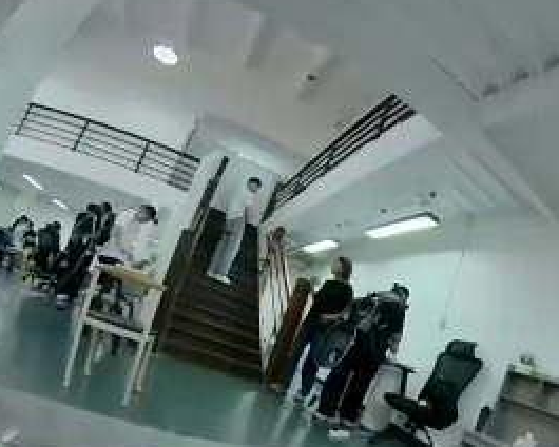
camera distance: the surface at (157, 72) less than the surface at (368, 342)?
nope
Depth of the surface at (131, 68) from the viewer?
around 21.5 feet
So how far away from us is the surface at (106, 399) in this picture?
around 4.5 feet
